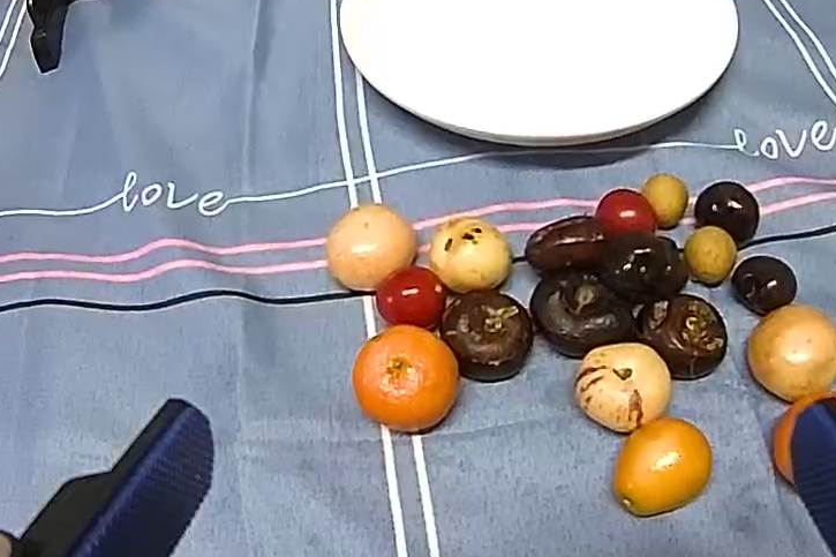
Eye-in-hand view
Question: which way does the white plate @ [540, 22] need to move to get to the mandarin? left or right?
Answer: left

Question: I need the mandarin at the fruits. Do I move it left or right in the picture?
Answer: right

Question: Taking the pale speckled fruit @ [624, 384] as reference, does the mandarin lie to the right or left of it in the picture?
Answer: left

Question: in terms of distance from the camera, is the pale speckled fruit @ [624, 384] farther or closer than the white plate @ [540, 22]?
Answer: closer

